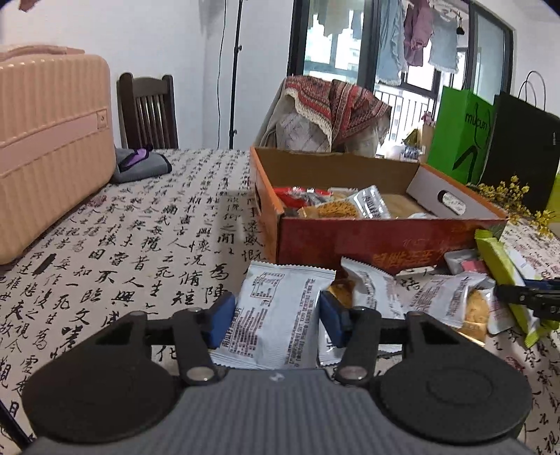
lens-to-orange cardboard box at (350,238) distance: 208mm.
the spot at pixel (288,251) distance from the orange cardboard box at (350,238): 52mm.
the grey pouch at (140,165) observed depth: 449mm.
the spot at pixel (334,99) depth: 1034mm.
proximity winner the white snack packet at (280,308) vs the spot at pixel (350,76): The white snack packet at (280,308).
